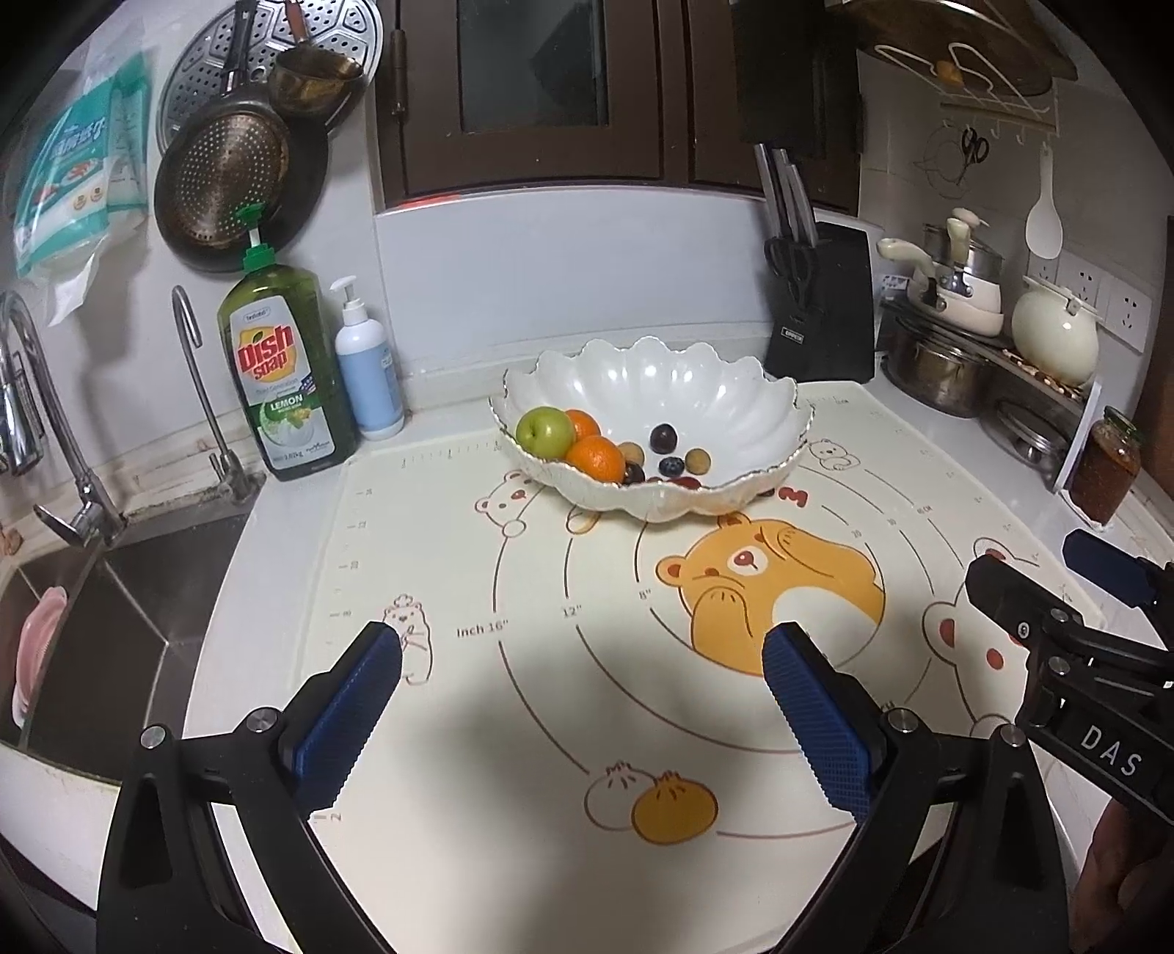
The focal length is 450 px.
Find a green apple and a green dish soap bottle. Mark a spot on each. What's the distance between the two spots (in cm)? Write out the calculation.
Green apple: pixel (545, 431), depth ~ 34.1 cm
Green dish soap bottle: pixel (283, 375), depth ~ 35.7 cm
Gap across the image ~ 27.1 cm
Depth gap = 35.7 - 34.1 = 1.6 cm
Distance = sqrt(gap across the image**2 + depth gap**2) = sqrt(27.1**2 + 1.6**2) = 27.1 cm
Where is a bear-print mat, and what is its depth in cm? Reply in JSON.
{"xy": [588, 698], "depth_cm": 23.6}
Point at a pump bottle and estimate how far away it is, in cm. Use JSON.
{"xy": [367, 360], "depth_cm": 41.8}
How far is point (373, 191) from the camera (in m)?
0.374
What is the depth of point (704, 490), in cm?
28.5
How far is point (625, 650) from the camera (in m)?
0.261
